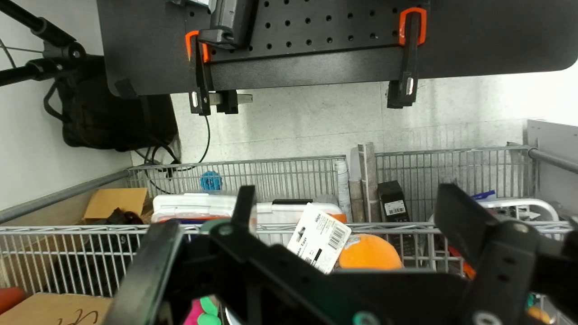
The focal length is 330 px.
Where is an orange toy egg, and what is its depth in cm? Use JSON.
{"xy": [373, 253], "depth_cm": 44.7}
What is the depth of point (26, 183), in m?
0.880
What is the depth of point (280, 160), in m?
1.124
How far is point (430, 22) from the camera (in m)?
0.386
